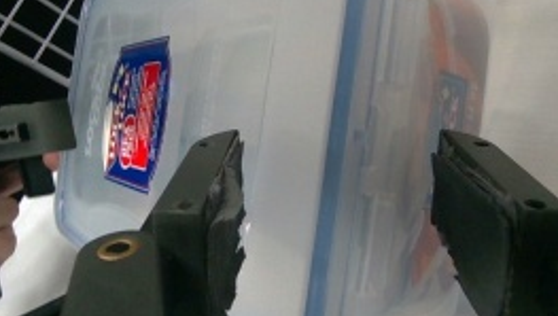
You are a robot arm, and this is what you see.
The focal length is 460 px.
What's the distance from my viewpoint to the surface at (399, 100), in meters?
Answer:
Depth: 0.085 meters.
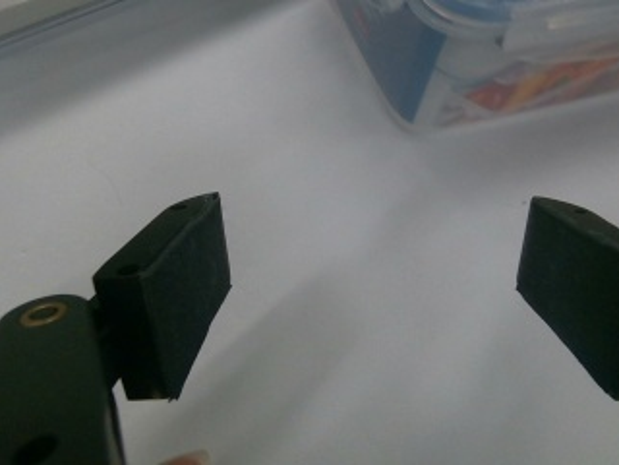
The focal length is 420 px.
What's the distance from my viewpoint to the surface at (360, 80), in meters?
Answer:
Depth: 0.193 meters.
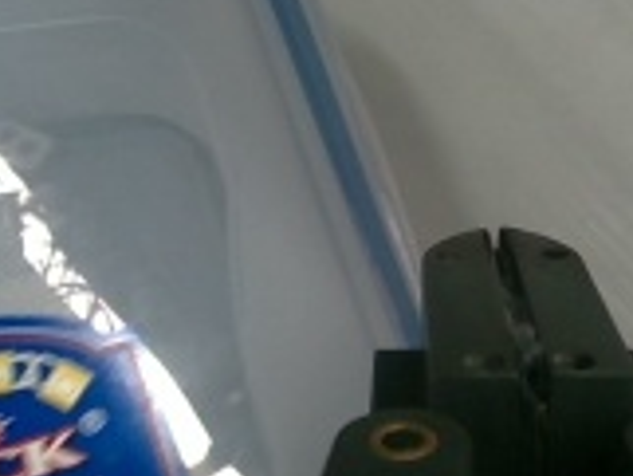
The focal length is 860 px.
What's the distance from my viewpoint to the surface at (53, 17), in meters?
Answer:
Depth: 0.197 meters.
